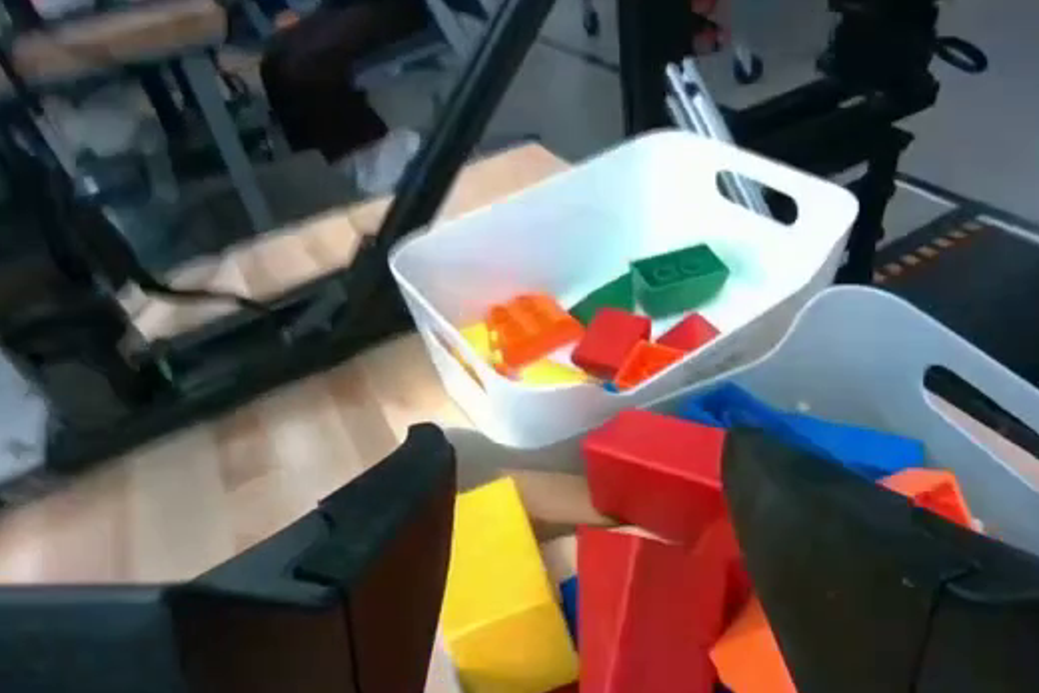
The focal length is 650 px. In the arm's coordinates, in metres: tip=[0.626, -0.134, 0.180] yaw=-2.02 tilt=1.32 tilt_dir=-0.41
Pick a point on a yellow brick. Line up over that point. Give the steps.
Yellow brick: pixel (506, 592)
Going straight down, the gripper lands at: (622, 658)
Error right in the picture ≈ -0.030 m
Error up in the picture ≈ 0.028 m
Picture right, in the arm's axes = (cos(yaw), sin(yaw)) = (cos(-2.02), sin(-2.02)) = (-0.434, -0.901)
Picture up, in the arm's axes = (-sin(yaw), cos(yaw)) = (0.901, -0.434)
Move = error right × picture right + error up × picture up = -0.030 × (-0.434, -0.901) + 0.028 × (0.901, -0.434) = (0.038, 0.015) m
Target = tip + move = (0.626, -0.134) + (0.038, 0.015) = (0.664, -0.119) m
Length of the move = √(0.038² + 0.015²) = 0.041 m
Lined up to begin with (within 0.02 m)? 0.041 ≥ 0.02, so no
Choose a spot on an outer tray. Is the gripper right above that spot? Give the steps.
Outer tray: pixel (762, 232)
Going straight down, the gripper lands at: (622, 658)
Error right in the picture ≈ 0.097 m
Error up in the picture ≈ 0.223 m
Picture right, in the arm's axes = (cos(yaw), sin(yaw)) = (cos(-2.02), sin(-2.02)) = (-0.434, -0.901)
Picture up, in the arm's axes = (-sin(yaw), cos(yaw)) = (0.901, -0.434)
Move = error right × picture right + error up × picture up = 0.097 × (-0.434, -0.901) + 0.223 × (0.901, -0.434) = (0.159, -0.184) m
Target = tip + move = (0.626, -0.134) + (0.159, -0.184) = (0.785, -0.318) m
Length of the move = √(0.159² + (-0.184)²) = 0.243 m
Lined up (within 0.02 m)? 0.243 ≥ 0.02, so no
